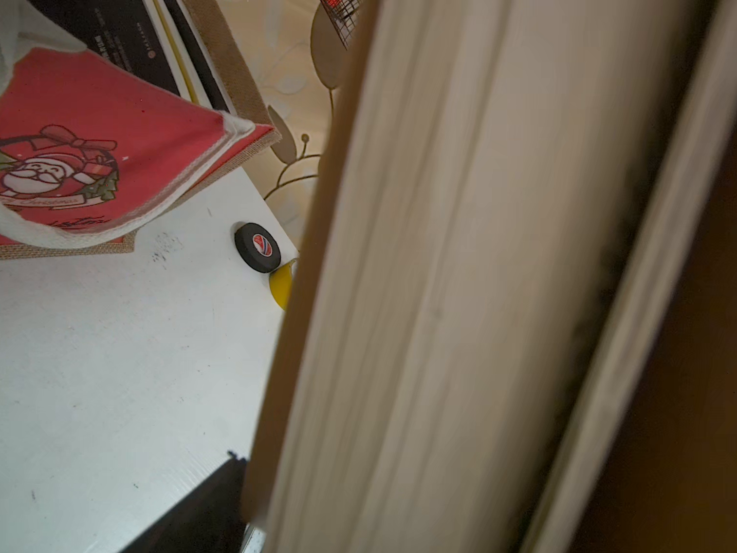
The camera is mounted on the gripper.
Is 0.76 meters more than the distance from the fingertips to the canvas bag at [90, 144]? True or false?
true
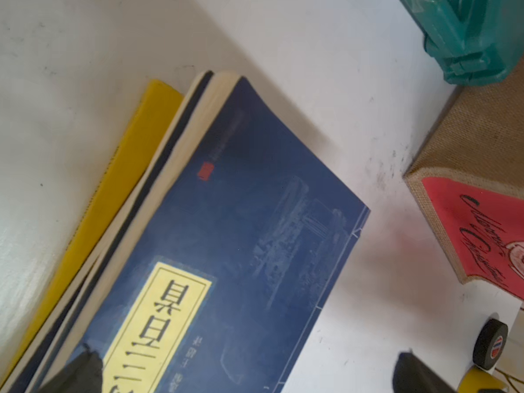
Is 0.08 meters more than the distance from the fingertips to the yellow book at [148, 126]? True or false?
false
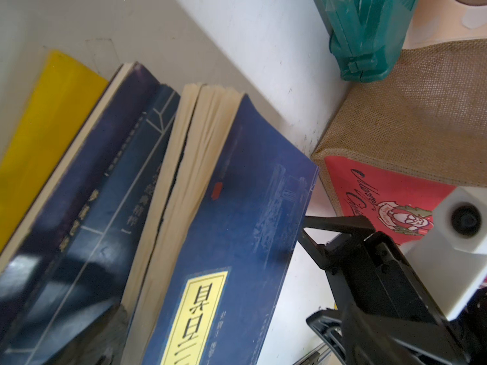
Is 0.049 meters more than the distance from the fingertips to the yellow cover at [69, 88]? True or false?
false
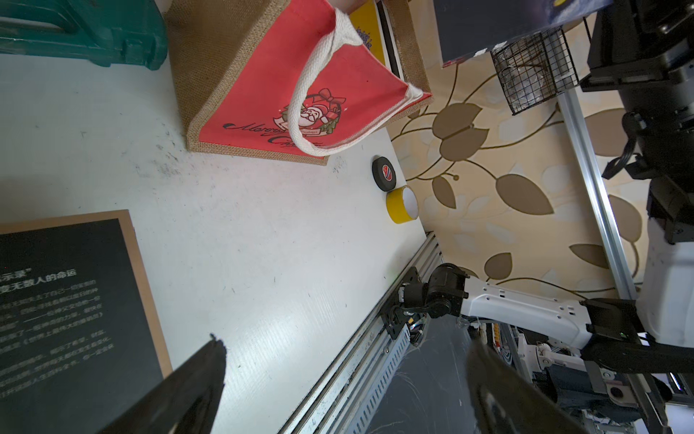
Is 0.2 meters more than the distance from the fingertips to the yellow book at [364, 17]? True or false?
false
